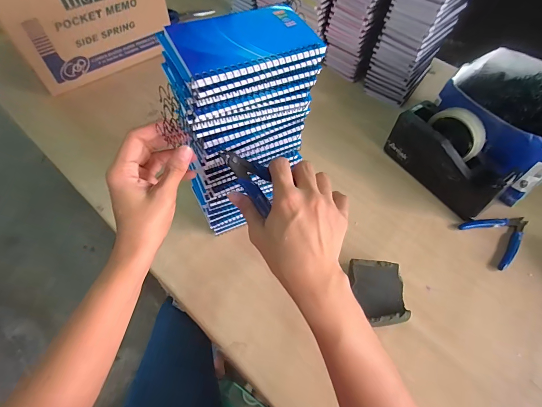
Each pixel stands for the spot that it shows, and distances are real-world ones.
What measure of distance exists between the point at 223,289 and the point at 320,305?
23.8cm

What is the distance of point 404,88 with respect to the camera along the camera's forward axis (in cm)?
67.3

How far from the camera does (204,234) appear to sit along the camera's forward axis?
1.671 ft

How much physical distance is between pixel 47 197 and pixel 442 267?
197.7cm

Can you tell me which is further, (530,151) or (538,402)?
(530,151)

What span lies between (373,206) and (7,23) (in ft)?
2.446

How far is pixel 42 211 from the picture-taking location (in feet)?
5.688

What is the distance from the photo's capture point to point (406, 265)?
1.597 ft

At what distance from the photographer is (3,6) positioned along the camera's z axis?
0.536m

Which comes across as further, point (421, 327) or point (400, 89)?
point (400, 89)

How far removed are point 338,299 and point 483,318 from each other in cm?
33.3

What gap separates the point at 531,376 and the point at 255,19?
57.3 centimetres

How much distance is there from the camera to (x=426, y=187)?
57.7 centimetres

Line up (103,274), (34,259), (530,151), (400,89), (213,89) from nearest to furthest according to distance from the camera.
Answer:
(213,89) → (103,274) → (530,151) → (400,89) → (34,259)

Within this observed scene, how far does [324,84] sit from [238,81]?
1.803 ft

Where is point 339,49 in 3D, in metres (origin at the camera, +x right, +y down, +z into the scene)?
(0.163, -0.366, 0.726)

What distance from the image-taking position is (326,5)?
67.3 cm

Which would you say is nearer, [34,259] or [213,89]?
[213,89]

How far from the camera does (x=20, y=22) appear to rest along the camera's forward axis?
56.7 cm

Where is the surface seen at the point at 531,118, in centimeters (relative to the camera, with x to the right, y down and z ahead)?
(45.0, -14.6, 52.9)

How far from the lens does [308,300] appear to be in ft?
0.858

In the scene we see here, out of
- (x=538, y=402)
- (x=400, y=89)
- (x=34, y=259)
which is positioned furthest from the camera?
(x=34, y=259)

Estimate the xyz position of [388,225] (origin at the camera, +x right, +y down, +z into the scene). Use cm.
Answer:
(20.3, 3.8, 52.8)
